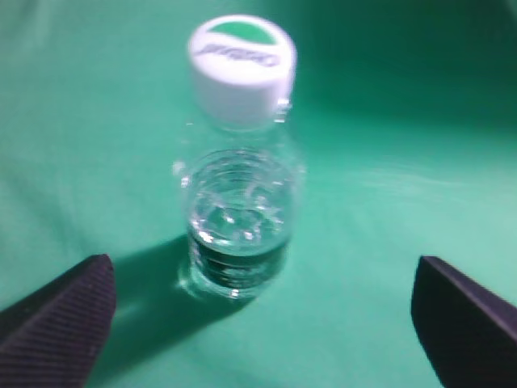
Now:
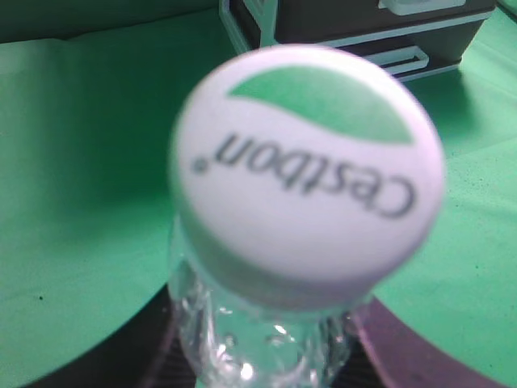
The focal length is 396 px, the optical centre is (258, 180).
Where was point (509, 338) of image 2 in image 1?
out of view
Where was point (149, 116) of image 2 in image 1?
[381, 33]
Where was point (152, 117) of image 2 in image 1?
[385, 35]
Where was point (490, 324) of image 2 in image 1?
out of view
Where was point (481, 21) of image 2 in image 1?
out of view
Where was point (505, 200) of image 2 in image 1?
out of view
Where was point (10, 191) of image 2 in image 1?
hidden
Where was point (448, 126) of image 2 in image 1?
out of view
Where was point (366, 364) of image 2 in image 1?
on the gripper
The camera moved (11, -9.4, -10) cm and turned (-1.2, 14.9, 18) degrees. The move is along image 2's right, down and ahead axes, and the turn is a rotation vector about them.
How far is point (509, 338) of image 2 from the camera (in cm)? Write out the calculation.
In image 1: out of view, so can't triangulate
Estimated depth ≈ 40.9 cm
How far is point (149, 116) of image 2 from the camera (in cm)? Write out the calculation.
In image 1: (381, 33)
Lens distortion: small
Without the rotation = (381, 33) rotated by (1.2, -14.9, -18) degrees = (226, 14)
Disparity in y = 14 - 116 = -102 px
Pixels from centre = 14 - 180 = -166 px
Depth = (focal length * move down - pixels from centre * move ahead) / disparity = (396 * (-9.4) - (-166) * (-10)) / (-102) = (-3722.4 - 1660) / (-102) = -5382.4 / (-102) = 52.8 cm
